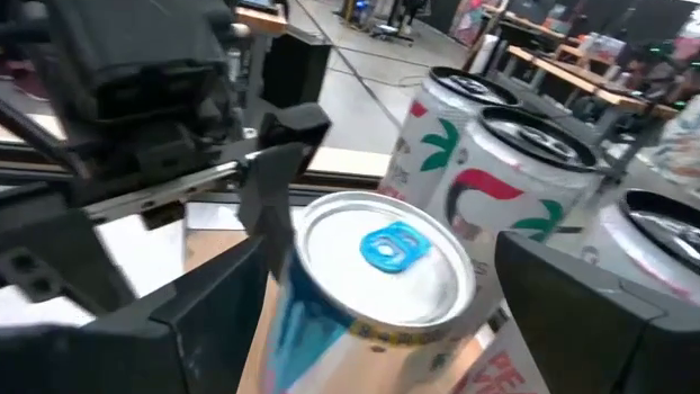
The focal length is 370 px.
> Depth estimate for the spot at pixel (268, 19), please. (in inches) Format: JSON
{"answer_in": 61.7}
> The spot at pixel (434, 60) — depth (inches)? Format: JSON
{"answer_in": 204.0}
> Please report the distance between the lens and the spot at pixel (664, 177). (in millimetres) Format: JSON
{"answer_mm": 3827}
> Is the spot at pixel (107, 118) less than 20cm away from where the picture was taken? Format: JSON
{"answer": true}
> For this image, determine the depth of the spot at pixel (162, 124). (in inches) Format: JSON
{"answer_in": 6.0}
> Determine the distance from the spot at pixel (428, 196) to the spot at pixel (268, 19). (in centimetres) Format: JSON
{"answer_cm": 160.3}
